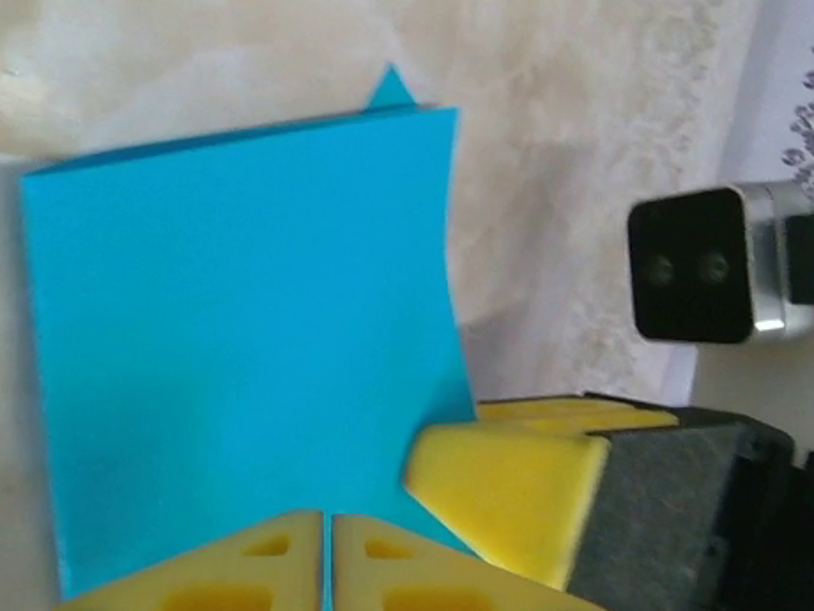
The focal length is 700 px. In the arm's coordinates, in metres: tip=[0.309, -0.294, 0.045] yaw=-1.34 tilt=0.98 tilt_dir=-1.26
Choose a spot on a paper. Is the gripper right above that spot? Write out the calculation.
Paper: pixel (232, 342)
Where the gripper would land: (191, 479)
Error right in the image ≈ 0.010 m
Error up in the image ≈ 0.020 m
Image right, in the arm's axes = (cos(yaw), sin(yaw)) = (cos(-1.34), sin(-1.34)) = (0.229, -0.973)
Image up, in the arm's axes = (-sin(yaw), cos(yaw)) = (0.973, 0.229)
Move = error right * image right + error up * image up = 0.010 * (0.229, -0.973) + 0.020 * (0.973, 0.229) = (0.022, -0.005) m
New position = tip + move = (0.309, -0.294) + (0.022, -0.005) = (0.331, -0.299) m
Length of the move = sqrt(0.022^2 + (-0.005)^2) = 0.023 m
Lined up (within 0.02 m)? 0.023 >= 0.02, so no
